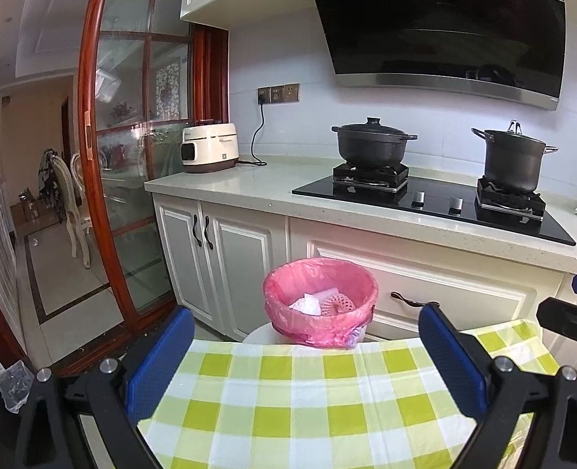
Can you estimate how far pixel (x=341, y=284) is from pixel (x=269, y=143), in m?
~0.960 m
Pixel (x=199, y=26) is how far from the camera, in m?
~1.189 m
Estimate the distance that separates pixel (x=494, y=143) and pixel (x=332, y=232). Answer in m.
~0.530 m
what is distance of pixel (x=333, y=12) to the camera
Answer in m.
~0.729 m
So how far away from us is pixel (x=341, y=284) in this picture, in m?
~0.675 m
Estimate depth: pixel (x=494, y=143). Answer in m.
~0.564 m
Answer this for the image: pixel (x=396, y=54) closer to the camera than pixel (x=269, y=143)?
yes
